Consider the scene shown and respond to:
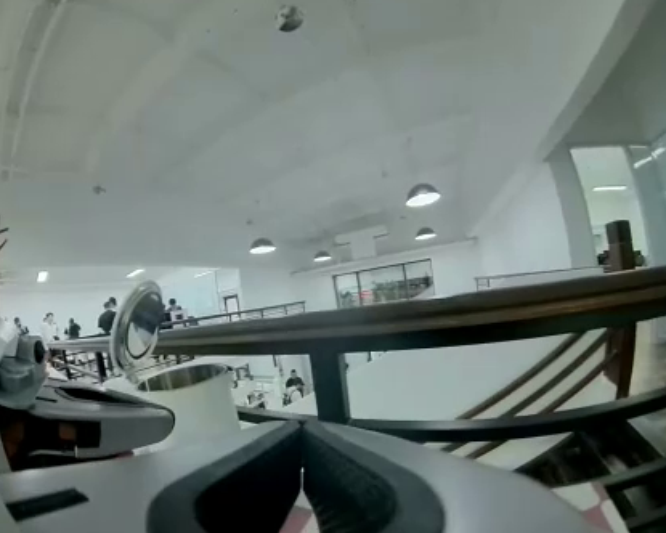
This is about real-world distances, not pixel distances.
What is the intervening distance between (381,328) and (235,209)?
5.181m

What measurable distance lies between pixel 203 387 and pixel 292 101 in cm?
350.8

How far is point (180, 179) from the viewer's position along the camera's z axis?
3624mm

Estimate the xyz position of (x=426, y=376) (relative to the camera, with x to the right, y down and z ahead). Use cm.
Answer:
(73.3, 81.9, 170.2)

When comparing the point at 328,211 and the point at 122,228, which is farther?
the point at 328,211

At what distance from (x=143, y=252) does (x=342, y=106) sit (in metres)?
4.256

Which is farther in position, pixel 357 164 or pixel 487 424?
pixel 357 164

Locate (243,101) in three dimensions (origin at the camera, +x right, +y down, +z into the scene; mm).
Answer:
(-1063, -2108, 2718)

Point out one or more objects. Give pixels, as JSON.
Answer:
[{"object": "kettle", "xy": [183, 384]}]

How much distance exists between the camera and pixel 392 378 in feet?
5.919

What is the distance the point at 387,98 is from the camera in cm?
296.5

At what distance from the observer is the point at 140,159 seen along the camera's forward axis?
2928 mm

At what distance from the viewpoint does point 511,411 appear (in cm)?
137.9

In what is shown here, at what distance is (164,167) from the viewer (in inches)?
128.66

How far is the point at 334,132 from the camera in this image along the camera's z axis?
347.7 centimetres

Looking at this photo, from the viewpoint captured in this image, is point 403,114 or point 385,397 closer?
point 385,397

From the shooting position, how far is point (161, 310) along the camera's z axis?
1.042 feet

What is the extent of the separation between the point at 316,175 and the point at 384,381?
12.171 feet
